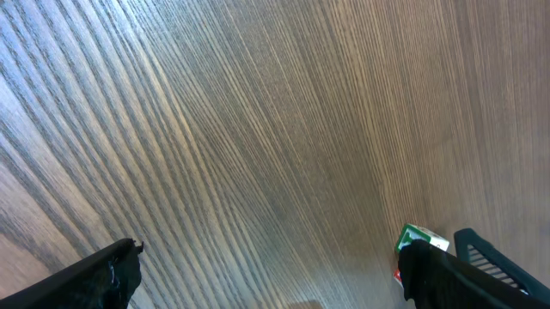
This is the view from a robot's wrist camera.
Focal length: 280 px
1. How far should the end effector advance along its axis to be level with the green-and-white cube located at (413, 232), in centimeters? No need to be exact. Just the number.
14
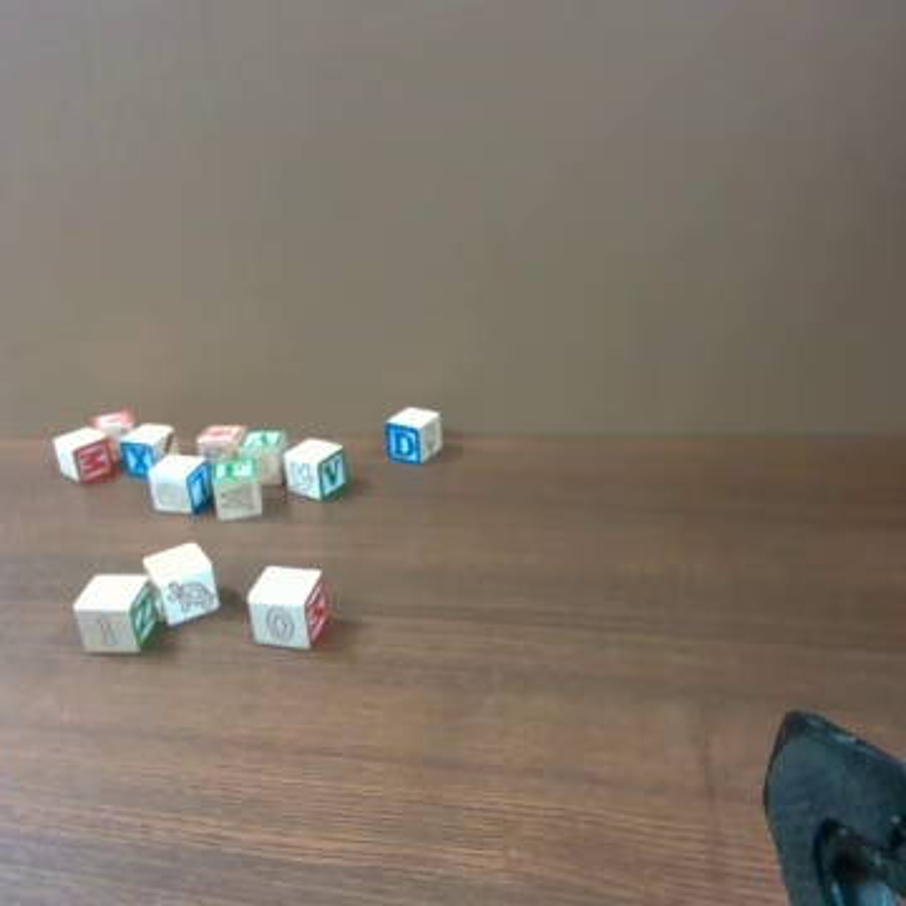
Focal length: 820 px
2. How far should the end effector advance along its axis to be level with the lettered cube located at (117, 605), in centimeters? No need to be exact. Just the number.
27
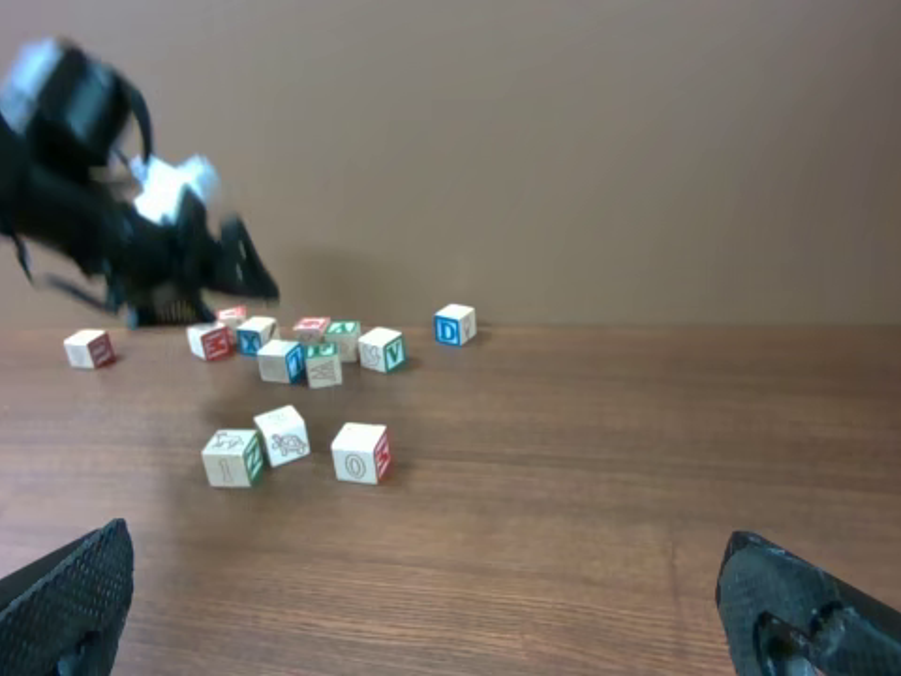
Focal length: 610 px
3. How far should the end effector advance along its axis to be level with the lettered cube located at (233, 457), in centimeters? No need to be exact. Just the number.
27
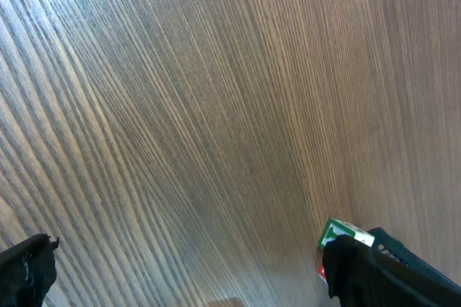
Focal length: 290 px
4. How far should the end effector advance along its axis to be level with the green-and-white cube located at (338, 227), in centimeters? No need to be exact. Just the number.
14
